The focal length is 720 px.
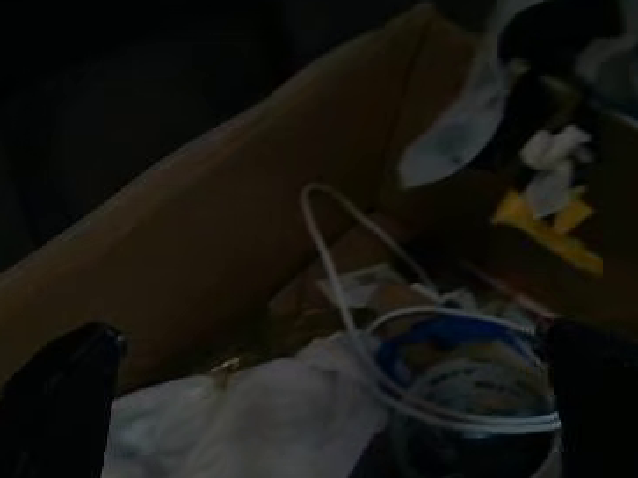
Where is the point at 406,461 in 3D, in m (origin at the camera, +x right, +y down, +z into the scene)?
(0.039, 0.100, 0.325)

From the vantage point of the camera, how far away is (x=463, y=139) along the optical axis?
0.237m

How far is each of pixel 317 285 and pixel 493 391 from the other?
0.151m

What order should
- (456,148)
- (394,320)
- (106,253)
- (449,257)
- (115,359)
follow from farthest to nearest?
(449,257)
(394,320)
(106,253)
(456,148)
(115,359)

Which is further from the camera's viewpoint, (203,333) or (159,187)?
(203,333)

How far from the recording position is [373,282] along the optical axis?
44.2 cm

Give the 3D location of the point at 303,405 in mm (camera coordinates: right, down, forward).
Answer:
(-8, 78, 339)

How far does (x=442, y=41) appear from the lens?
43.9 cm

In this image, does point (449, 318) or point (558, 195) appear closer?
point (558, 195)

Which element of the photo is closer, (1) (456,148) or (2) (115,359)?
(2) (115,359)

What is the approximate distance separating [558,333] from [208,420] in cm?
27.2

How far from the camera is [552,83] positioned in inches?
9.55

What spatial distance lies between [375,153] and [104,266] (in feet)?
0.773

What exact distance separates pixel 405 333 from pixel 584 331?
0.930 feet

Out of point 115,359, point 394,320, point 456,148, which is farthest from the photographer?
point 394,320

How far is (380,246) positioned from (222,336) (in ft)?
0.455

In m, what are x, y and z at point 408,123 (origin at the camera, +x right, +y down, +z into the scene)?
(0.059, -0.076, 0.482)

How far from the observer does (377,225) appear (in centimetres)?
53.2

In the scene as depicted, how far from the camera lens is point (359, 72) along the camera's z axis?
0.427 meters

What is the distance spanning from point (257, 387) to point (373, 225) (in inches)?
7.93

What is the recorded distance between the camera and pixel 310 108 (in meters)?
0.400

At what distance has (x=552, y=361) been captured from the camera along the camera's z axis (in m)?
0.106

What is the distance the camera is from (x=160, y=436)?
35.0 centimetres
